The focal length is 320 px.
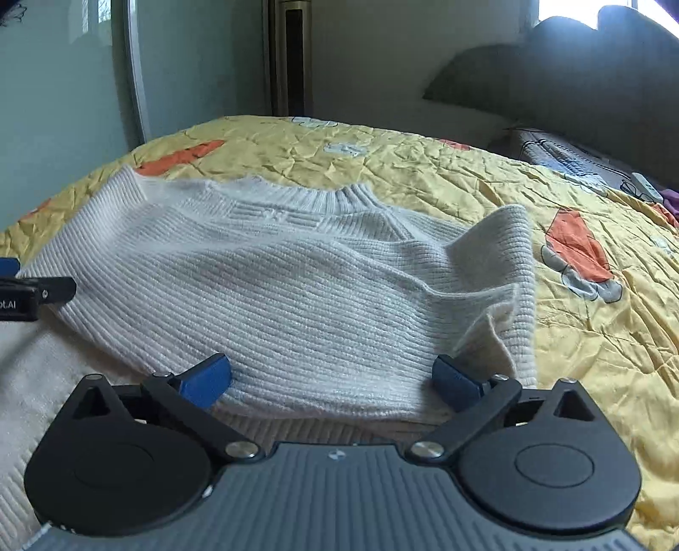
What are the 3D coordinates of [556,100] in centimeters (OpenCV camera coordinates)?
(90.7, -75.5, 88.7)

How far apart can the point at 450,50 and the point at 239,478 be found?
4.671ft

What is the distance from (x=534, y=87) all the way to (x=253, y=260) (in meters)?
1.360

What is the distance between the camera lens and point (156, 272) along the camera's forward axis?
0.616ft

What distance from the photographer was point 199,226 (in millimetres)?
240

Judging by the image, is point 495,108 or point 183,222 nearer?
point 183,222

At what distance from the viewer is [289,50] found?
0.997 meters

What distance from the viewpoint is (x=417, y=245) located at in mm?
224

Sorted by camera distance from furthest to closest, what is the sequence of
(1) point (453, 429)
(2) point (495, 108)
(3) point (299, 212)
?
(2) point (495, 108) > (3) point (299, 212) > (1) point (453, 429)

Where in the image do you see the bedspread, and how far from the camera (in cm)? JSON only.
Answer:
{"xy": [573, 339], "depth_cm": 17.9}

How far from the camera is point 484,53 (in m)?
0.908

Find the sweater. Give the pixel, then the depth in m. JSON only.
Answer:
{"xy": [297, 288], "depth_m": 0.185}

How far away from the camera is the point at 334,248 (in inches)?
8.11

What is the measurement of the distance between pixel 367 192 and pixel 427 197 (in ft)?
0.240

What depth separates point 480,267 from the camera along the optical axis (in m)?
0.182

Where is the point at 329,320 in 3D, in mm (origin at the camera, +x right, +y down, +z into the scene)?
(-3, 19, 169)

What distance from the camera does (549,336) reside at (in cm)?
18.3

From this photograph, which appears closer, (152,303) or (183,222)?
(152,303)

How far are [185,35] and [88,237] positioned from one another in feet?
3.366
